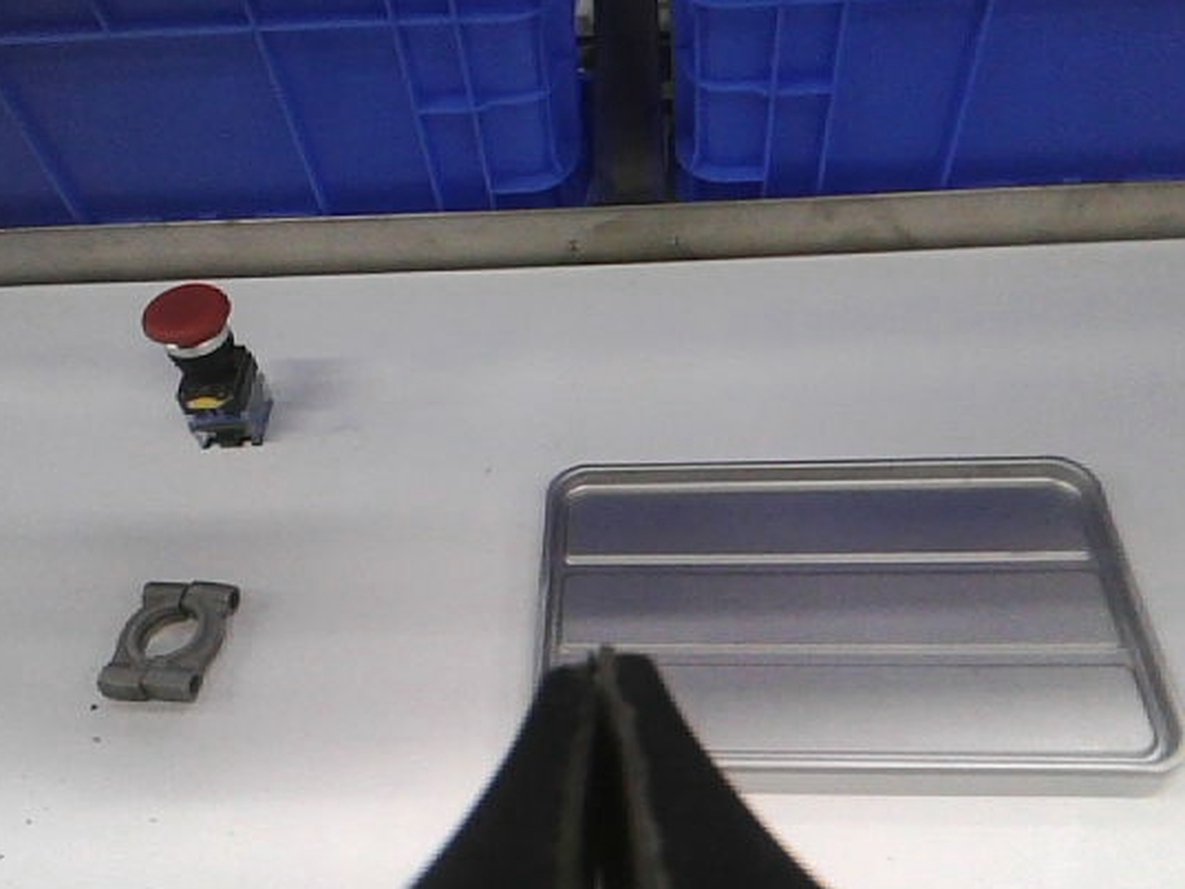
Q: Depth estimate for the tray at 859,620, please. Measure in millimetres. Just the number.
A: 430
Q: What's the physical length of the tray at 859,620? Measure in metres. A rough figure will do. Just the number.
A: 0.23
